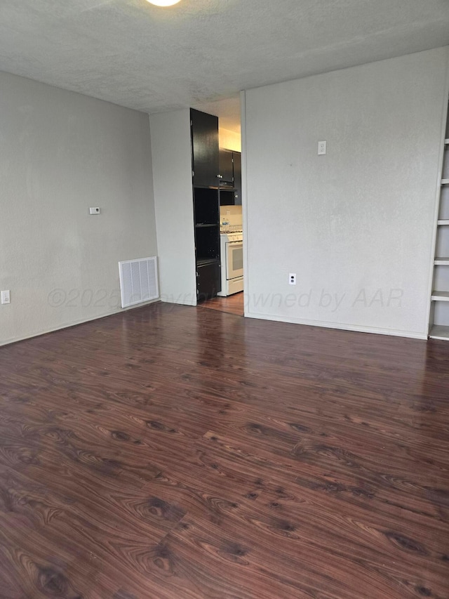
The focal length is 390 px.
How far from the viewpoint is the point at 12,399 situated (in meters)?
2.58

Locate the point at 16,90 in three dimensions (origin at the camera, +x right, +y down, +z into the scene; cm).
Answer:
(-186, -186, 349)

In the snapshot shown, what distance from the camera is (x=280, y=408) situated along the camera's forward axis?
2365 mm

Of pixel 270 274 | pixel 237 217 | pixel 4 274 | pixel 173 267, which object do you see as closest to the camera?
pixel 4 274

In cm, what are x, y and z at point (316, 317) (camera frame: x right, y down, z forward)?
(95, 19, 407)

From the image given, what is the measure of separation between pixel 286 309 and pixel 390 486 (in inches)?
105

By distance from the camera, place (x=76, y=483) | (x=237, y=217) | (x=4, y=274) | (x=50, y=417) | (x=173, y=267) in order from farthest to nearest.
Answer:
(x=237, y=217), (x=173, y=267), (x=4, y=274), (x=50, y=417), (x=76, y=483)

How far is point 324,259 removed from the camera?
3902 mm

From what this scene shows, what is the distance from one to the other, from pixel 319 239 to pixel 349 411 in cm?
203

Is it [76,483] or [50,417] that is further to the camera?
[50,417]

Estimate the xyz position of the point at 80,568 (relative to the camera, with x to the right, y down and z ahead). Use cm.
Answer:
(-48, 90, 132)

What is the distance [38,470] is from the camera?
1836 millimetres

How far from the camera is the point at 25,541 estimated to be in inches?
56.2

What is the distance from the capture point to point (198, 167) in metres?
4.91

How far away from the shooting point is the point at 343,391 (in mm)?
2572

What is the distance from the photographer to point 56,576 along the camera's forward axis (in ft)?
4.22

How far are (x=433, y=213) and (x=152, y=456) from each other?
2951 millimetres

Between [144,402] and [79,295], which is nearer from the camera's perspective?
[144,402]

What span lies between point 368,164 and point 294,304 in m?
1.53

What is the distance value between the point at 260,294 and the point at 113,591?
3.37 meters

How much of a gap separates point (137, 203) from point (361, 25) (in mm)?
3088

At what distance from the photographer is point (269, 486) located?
1.69m
